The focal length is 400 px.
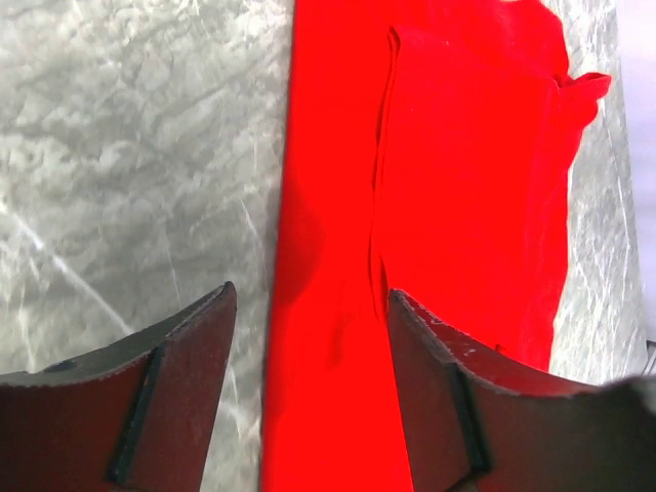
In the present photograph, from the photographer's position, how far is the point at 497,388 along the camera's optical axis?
5.9 cm

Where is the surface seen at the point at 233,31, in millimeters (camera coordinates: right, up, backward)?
(-38, 89, -163)

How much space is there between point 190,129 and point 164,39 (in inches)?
1.30

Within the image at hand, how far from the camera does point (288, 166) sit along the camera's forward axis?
0.180m

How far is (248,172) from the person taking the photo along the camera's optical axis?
0.566ft

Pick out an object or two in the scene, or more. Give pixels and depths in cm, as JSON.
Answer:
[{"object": "t-shirt", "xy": [460, 185], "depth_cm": 25.2}]

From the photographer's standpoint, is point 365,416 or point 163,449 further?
point 365,416

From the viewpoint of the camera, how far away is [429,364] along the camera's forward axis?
0.291 feet

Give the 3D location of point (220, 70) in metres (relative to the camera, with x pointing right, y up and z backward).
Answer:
(-0.043, 0.072, -0.161)

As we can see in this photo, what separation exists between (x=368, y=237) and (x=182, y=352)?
0.426 ft

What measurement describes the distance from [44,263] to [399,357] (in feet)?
0.393

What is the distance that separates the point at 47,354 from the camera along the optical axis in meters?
0.134

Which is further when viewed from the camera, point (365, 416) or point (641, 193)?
point (641, 193)

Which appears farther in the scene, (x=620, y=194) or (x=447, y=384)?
(x=620, y=194)

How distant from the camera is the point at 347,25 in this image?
18.9 centimetres

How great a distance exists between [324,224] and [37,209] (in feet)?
0.364

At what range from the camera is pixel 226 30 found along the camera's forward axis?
0.527ft

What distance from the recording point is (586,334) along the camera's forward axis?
0.428 metres
